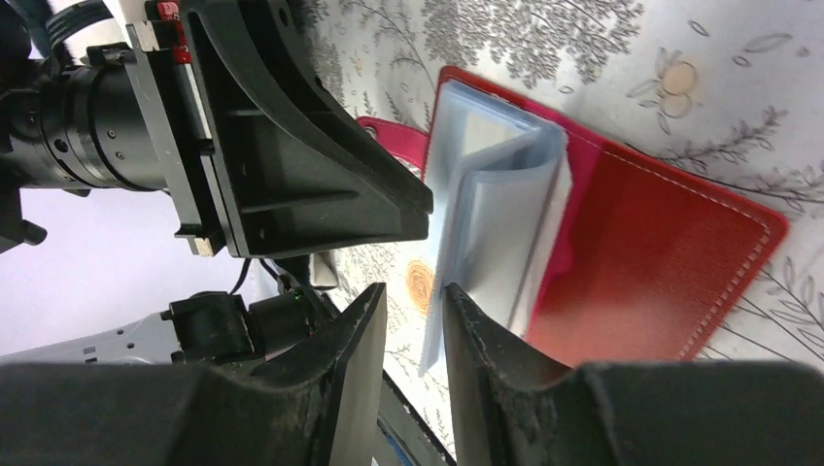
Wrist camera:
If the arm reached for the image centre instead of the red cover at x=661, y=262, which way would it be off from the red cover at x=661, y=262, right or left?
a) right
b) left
b
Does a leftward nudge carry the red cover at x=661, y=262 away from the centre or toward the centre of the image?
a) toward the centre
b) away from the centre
a
